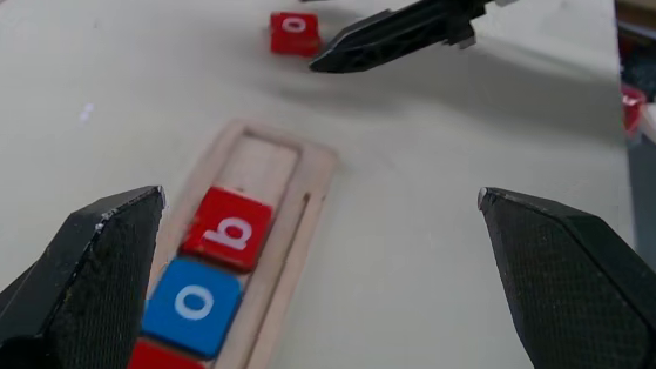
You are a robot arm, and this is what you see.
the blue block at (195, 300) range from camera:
17.8 centimeters
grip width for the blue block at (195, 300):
3.2 centimeters
